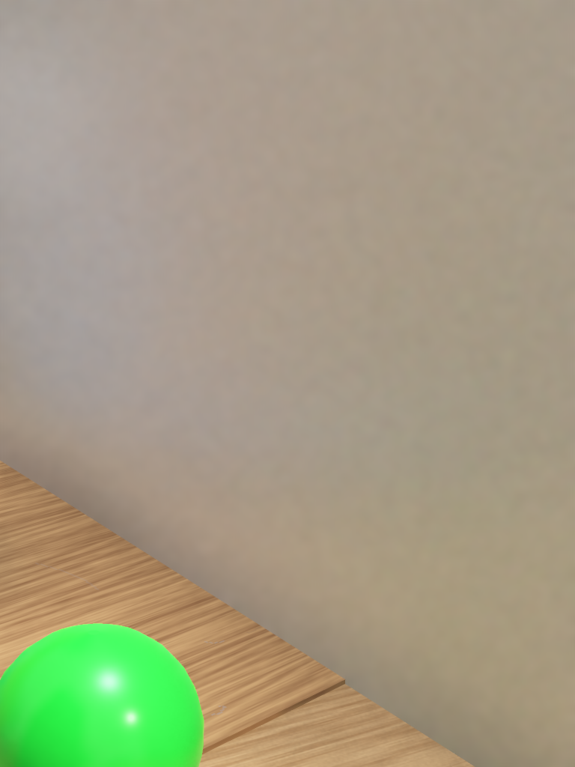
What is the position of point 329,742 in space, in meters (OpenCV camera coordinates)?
(0.009, 0.077, 0.284)

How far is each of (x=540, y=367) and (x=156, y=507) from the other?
16.2 cm

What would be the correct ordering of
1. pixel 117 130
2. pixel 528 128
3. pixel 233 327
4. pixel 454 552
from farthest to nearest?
pixel 117 130 > pixel 233 327 > pixel 454 552 > pixel 528 128

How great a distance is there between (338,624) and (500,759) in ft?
0.185

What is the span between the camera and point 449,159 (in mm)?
262

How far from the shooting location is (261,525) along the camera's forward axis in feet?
1.098

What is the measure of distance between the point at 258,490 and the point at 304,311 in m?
0.051

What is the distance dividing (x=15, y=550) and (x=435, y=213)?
18.4 centimetres

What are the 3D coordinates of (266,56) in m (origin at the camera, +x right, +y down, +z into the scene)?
(-0.005, -0.076, 0.310)

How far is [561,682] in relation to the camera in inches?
9.93

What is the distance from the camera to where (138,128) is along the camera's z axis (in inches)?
14.35

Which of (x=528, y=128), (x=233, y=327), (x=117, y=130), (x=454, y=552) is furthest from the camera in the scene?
(x=117, y=130)

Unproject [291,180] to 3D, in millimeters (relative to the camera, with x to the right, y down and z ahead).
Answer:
(1, -47, 307)

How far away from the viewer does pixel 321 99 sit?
0.966 feet

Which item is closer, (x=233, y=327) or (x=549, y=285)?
(x=549, y=285)

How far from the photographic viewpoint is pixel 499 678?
26.7cm

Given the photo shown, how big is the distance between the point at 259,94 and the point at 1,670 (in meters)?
0.148

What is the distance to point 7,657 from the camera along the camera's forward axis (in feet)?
1.046

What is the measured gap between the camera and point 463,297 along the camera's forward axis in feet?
0.862

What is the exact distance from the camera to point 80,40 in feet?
1.272

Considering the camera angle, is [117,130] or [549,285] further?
[117,130]
